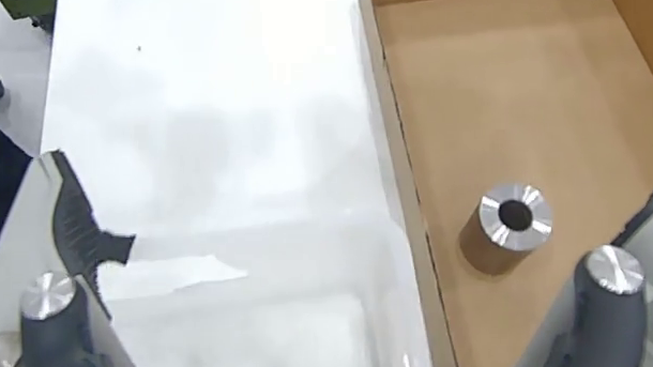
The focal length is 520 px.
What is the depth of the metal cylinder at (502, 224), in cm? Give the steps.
Physical span ≈ 3.7 cm
Edges: (481, 196), (526, 255)
Apparent span = √((526 - 481)² + (255 - 196)²) = 74 px
Distance from the camera = focal length · physical span / apparent span = 520 · 3.7 / 74 = 26.0 cm
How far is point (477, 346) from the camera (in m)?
0.280
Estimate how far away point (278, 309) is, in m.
0.296
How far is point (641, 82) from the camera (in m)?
0.362
